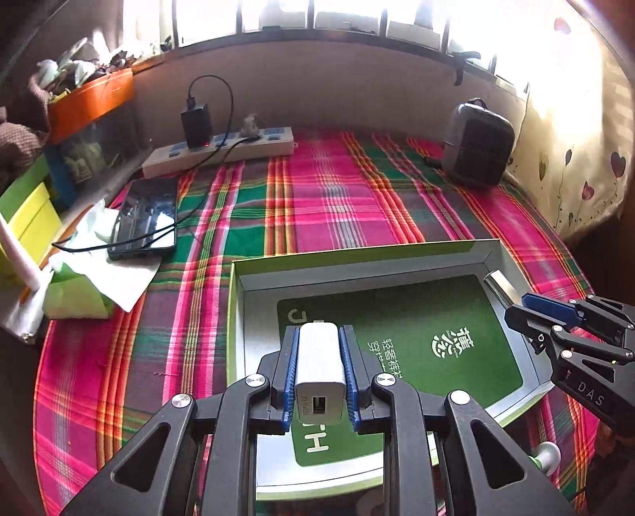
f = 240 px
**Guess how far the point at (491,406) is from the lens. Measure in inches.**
5

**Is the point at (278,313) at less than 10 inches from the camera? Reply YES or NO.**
YES

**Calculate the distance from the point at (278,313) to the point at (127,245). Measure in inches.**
6

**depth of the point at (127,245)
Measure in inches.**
7

